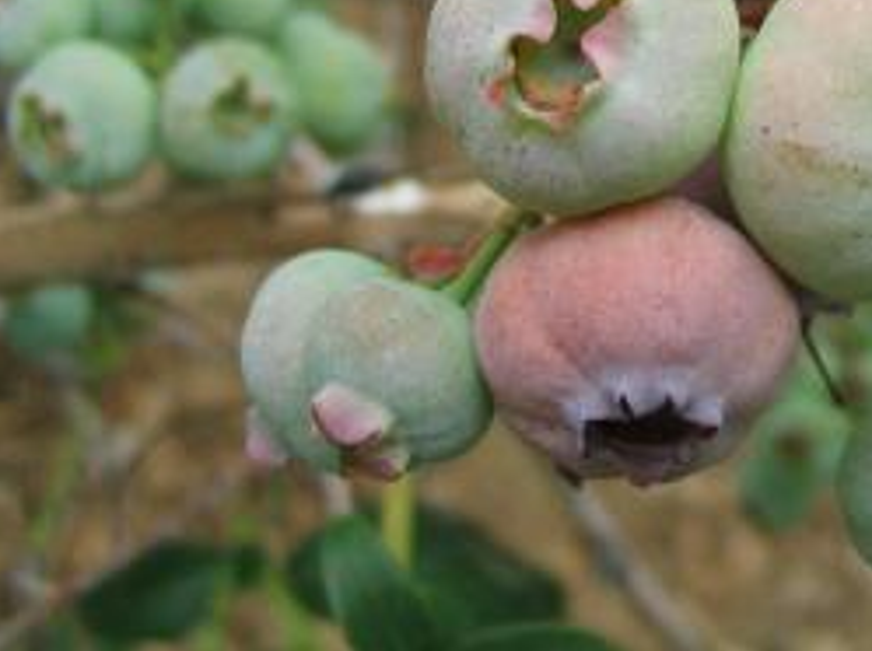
How much distance separates the camera from the green leaf @ [159, 593], in m? No need to be exact. Leave out the unit.
0.16
